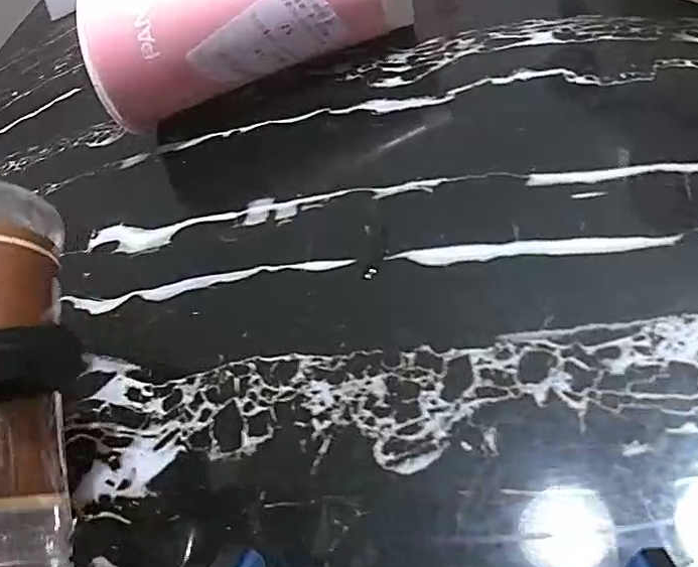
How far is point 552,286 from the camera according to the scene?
17.4 cm

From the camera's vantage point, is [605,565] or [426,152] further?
[426,152]

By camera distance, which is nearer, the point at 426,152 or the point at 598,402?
the point at 598,402

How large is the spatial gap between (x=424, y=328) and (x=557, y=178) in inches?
2.75

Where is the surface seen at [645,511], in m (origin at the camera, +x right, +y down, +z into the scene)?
(0.070, 0.053, 0.128)

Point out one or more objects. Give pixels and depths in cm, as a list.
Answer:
- black marble table [549, 318]: 16.8 cm

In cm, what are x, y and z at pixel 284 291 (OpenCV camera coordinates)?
(-2.2, 0.2, 20.8)

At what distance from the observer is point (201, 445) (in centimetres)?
18.4

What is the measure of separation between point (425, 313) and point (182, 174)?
14.6 cm

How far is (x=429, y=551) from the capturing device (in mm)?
142

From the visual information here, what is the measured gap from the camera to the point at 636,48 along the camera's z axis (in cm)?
22.7

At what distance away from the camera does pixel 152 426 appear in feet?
0.643

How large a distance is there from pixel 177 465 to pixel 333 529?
5.9cm

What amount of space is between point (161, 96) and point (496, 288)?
6.94 inches

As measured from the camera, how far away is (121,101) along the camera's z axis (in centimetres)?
25.7

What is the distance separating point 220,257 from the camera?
230mm

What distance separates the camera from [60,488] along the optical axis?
0.492ft
